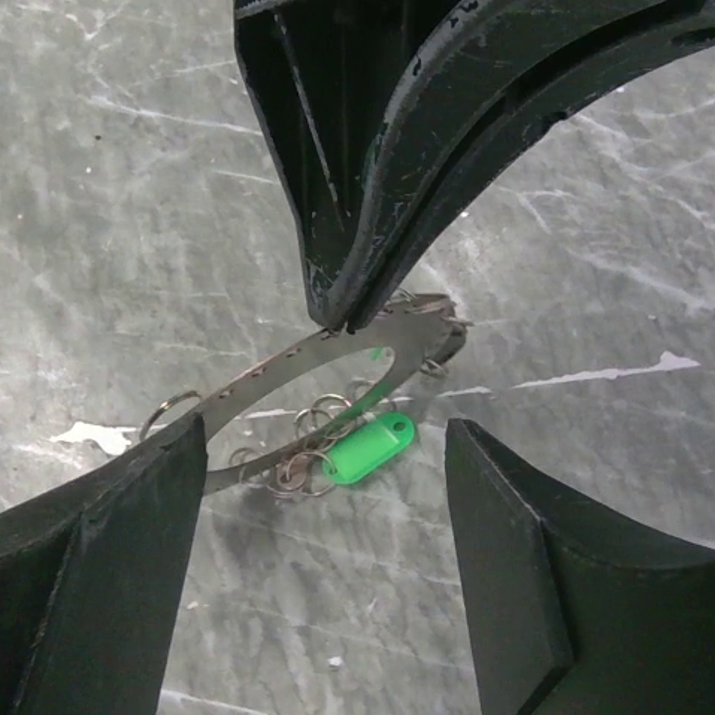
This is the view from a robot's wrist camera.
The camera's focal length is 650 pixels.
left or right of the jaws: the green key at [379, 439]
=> right
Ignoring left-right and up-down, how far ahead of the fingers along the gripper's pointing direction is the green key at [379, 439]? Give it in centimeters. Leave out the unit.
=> 8.4
